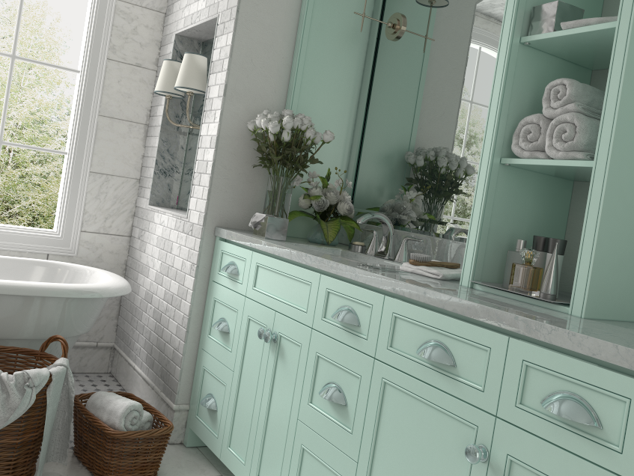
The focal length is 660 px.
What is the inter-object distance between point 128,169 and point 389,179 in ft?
6.16

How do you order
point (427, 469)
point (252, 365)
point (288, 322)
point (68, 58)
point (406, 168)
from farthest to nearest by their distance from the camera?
point (68, 58) → point (406, 168) → point (252, 365) → point (288, 322) → point (427, 469)

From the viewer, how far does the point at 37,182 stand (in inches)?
347

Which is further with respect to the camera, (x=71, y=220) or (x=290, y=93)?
(x=71, y=220)

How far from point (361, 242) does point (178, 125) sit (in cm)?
135

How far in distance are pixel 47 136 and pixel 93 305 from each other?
6.15 m

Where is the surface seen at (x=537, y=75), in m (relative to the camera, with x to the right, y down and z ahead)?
(0.77, -0.57, 2.30)

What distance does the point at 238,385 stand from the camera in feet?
9.89

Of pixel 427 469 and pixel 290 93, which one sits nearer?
pixel 427 469

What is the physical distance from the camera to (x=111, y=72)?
13.8ft

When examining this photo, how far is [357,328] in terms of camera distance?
230 centimetres

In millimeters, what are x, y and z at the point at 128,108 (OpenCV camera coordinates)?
(-1232, -843, 4295)

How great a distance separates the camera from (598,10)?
2421mm

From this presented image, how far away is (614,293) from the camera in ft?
6.35

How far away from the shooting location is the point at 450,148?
10.00 feet

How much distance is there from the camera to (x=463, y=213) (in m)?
2.93

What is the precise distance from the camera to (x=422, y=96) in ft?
10.7

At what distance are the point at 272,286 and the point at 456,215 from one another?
88 centimetres

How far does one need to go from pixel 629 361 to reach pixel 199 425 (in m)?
2.36

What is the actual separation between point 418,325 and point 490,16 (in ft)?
5.23

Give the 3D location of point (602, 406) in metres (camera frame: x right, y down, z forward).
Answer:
(0.64, 0.38, 1.50)

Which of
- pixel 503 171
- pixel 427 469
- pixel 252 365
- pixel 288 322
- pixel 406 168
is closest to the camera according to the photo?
pixel 427 469

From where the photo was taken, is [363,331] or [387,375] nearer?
[387,375]
